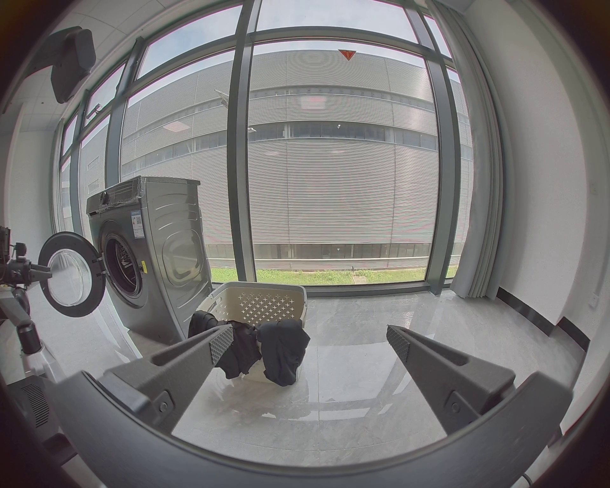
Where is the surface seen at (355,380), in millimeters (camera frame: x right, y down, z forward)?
(218, 581, 555)

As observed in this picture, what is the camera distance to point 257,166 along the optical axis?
1037 mm

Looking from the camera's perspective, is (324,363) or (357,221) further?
(357,221)

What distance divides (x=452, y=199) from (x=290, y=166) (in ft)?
3.839

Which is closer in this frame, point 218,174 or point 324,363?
point 324,363

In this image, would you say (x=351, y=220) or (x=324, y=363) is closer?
(x=324, y=363)

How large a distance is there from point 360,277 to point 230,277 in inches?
40.67

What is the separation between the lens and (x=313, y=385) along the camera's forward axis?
544 millimetres

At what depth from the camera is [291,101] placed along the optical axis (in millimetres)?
903

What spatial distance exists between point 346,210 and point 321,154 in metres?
0.411

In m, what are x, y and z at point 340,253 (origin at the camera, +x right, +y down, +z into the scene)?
(0.262, 0.081, 1.197)

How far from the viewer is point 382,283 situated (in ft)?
4.117

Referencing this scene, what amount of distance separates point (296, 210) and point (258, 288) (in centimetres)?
60.7

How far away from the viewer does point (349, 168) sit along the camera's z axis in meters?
1.024

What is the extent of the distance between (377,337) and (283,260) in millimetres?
805

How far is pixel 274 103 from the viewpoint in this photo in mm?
908

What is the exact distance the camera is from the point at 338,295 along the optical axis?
1196 millimetres

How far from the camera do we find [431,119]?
0.890m

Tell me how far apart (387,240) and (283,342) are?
104.2 cm

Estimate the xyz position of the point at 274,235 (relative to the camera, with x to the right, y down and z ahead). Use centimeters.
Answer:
(-21.5, -5.1, 116.5)

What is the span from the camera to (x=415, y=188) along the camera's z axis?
104.7 centimetres
